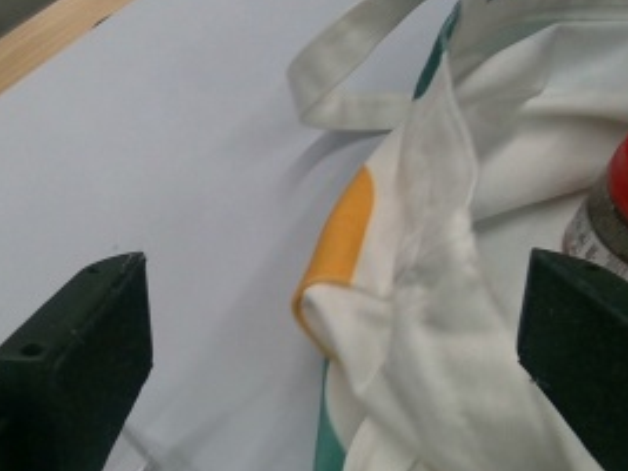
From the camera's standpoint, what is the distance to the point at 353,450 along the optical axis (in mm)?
170

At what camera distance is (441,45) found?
7.98 inches

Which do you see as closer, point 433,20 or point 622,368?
point 622,368

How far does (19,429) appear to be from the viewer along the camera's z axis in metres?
0.063

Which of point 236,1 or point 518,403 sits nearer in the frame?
point 518,403

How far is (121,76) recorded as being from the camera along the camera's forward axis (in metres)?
0.361

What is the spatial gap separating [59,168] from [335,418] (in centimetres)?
23.4

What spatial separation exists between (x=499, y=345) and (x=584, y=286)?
66 millimetres

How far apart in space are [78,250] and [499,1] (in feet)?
0.815

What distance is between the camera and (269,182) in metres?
0.303

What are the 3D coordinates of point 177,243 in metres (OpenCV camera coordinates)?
(-0.077, 0.005, 0.283)

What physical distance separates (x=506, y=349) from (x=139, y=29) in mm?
362

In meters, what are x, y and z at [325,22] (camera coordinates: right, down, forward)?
(0.008, -0.154, 0.376)

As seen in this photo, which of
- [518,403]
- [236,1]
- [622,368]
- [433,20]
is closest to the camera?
[622,368]

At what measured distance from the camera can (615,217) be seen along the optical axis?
0.215 meters

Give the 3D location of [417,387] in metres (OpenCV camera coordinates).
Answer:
(0.031, 0.046, 0.156)

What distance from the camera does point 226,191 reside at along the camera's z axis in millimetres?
301

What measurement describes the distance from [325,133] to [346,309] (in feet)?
0.537

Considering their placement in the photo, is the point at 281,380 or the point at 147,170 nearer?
the point at 281,380

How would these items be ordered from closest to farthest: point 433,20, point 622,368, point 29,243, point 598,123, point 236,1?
point 622,368 < point 598,123 < point 29,243 < point 433,20 < point 236,1

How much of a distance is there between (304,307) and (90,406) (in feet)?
0.420

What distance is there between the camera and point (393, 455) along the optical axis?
17.3 centimetres

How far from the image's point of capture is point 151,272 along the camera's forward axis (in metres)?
0.275
